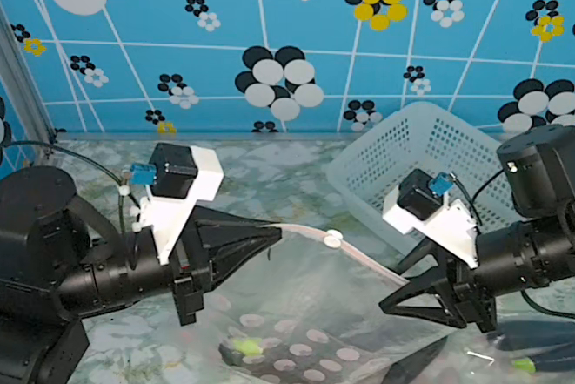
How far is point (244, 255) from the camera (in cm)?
55.1
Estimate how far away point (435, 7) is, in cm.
106.6
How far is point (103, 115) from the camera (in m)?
1.244
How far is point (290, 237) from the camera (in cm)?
57.8
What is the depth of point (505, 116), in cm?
124.4
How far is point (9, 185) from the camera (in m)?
0.449
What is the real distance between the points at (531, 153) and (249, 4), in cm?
68.1
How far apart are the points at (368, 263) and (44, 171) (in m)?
0.285
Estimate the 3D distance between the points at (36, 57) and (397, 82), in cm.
64.8
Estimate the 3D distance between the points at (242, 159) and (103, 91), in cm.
28.9
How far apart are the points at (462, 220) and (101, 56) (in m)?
0.815
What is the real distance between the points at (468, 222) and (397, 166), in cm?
61.3
